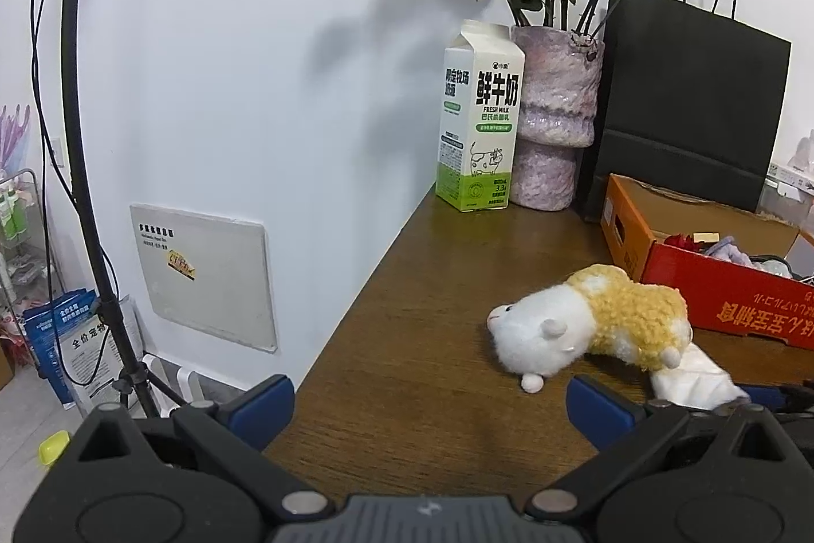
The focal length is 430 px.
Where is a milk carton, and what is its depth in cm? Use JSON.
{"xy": [479, 119], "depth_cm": 46.7}
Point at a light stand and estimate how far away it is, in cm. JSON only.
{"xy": [77, 176], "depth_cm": 39.1}
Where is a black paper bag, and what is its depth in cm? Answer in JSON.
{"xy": [685, 102], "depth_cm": 44.5}
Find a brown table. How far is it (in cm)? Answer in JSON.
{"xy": [433, 349], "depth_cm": 28.9}
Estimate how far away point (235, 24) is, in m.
0.621
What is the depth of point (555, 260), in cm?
42.5
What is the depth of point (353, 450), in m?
0.210
